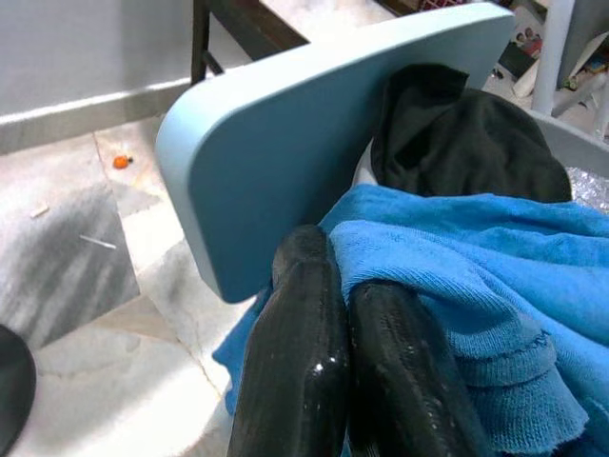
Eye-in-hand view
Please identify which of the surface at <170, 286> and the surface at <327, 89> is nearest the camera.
surface at <327, 89>
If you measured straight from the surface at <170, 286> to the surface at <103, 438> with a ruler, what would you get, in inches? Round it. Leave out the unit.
12
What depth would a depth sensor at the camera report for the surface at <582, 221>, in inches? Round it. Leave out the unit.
9
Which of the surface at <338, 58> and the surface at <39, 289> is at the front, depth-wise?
surface at <338, 58>
